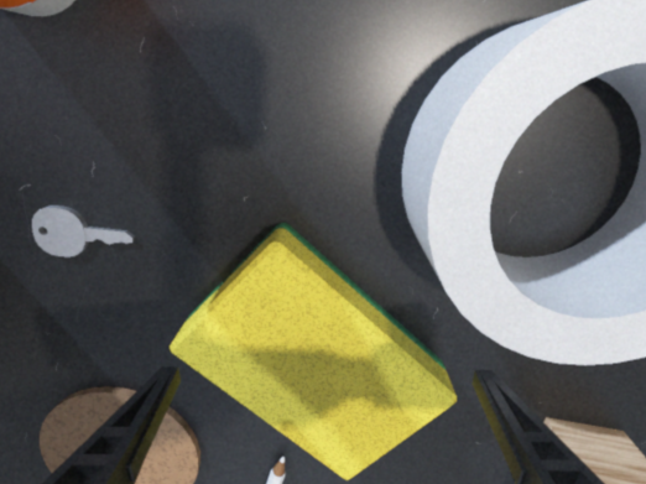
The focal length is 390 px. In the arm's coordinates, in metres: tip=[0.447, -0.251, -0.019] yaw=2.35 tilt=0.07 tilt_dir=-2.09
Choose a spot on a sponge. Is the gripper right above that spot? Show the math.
Sponge: pixel (314, 355)
Going straight down, the gripper lands at: (327, 327)
Error right in the picture ~ -0.005 m
Error up in the picture ~ -0.013 m
Picture right, in the arm's axes = (cos(yaw), sin(yaw)) = (cos(2.35), sin(2.35)) = (-0.703, 0.711)
Picture up, in the arm's axes = (-sin(yaw), cos(yaw)) = (-0.711, -0.703)
Move = error right * picture right + error up * picture up = -0.005 * (-0.703, 0.711) + (-0.013) * (-0.711, -0.703) = (0.013, 0.006) m
New position = tip + move = (0.447, -0.251) + (0.013, 0.006) = (0.460, -0.245) m
Distance to move = sqrt(0.013**2 + 0.006**2) = 0.014 m
Lined up (within 0.02 m)? 0.014 < 0.02, so yes
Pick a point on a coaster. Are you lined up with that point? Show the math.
Coaster: pixel (161, 464)
Going straight down, the gripper lands at: (327, 327)
Error right in the picture ~ -0.089 m
Error up in the picture ~ -0.103 m
Picture right, in the arm's axes = (cos(yaw), sin(yaw)) = (cos(2.35), sin(2.35)) = (-0.703, 0.711)
Picture up, in the arm's axes = (-sin(yaw), cos(yaw)) = (-0.711, -0.703)
Move = error right * picture right + error up * picture up = -0.089 * (-0.703, 0.711) + (-0.103) * (-0.711, -0.703) = (0.136, 0.009) m
New position = tip + move = (0.447, -0.251) + (0.136, 0.009) = (0.583, -0.242) m
Distance to move = sqrt(0.136**2 + 0.009**2) = 0.136 m
Lined up (within 0.02 m)? 0.136 >= 0.02, so no
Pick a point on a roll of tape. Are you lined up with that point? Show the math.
Roll of tape: pixel (467, 151)
Going straight down, the gripper lands at: (327, 327)
Error right in the picture ~ 0.038 m
Error up in the picture ~ 0.073 m
Picture right, in the arm's axes = (cos(yaw), sin(yaw)) = (cos(2.35), sin(2.35)) = (-0.703, 0.711)
Picture up, in the arm's axes = (-sin(yaw), cos(yaw)) = (-0.711, -0.703)
Move = error right * picture right + error up * picture up = 0.038 * (-0.703, 0.711) + 0.073 * (-0.711, -0.703) = (-0.079, -0.024) m
New position = tip + move = (0.447, -0.251) + (-0.079, -0.024) = (0.368, -0.275) m
Distance to move = sqrt((-0.079)**2 + (-0.024)**2) = 0.083 m
Lined up (within 0.02 m)? 0.083 >= 0.02, so no
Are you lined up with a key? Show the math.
Key: pixel (71, 232)
Going straight down, the gripper lands at: (327, 327)
Error right in the picture ~ -0.110 m
Error up in the picture ~ 0.030 m
Picture right, in the arm's axes = (cos(yaw), sin(yaw)) = (cos(2.35), sin(2.35)) = (-0.703, 0.711)
Picture up, in the arm's axes = (-sin(yaw), cos(yaw)) = (-0.711, -0.703)
Move = error right * picture right + error up * picture up = -0.110 * (-0.703, 0.711) + 0.030 * (-0.711, -0.703) = (0.056, -0.099) m
New position = tip + move = (0.447, -0.251) + (0.056, -0.099) = (0.503, -0.350) m
Distance to move = sqrt(0.056**2 + (-0.099)**2) = 0.114 m
Lined up (within 0.02 m)? 0.114 >= 0.02, so no
